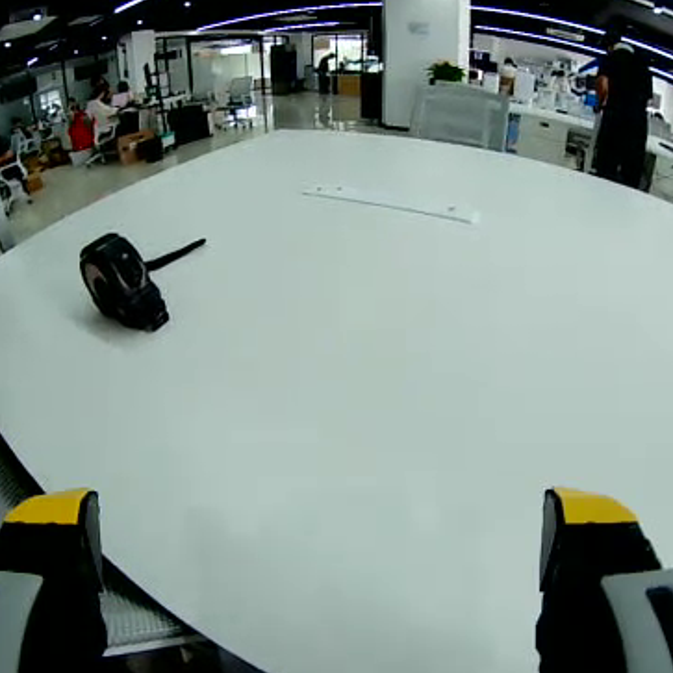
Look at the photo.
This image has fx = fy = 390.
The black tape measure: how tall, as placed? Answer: Its top is 84 millimetres up.
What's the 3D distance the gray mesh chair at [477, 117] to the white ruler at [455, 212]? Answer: Somewhere around 1213 millimetres.
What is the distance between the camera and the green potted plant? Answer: It's roughly 2979 millimetres from the lens.
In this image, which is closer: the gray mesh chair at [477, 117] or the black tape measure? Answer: The black tape measure is closer to the camera.
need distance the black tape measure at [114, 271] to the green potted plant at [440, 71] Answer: Around 3647 millimetres.
